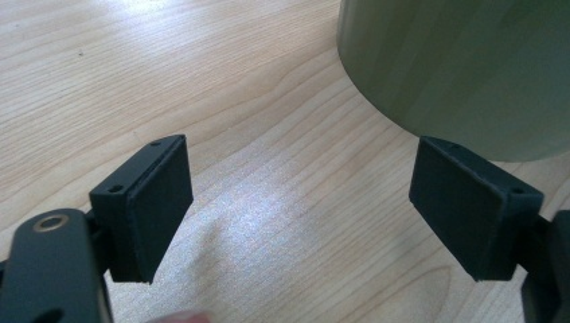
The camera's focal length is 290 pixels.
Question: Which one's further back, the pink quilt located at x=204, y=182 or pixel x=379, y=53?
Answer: Pink quilt not found

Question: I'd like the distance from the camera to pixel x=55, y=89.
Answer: Approx. 156 mm

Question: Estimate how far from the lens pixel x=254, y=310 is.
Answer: Approx. 111 mm

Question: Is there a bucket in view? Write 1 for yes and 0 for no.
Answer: 1

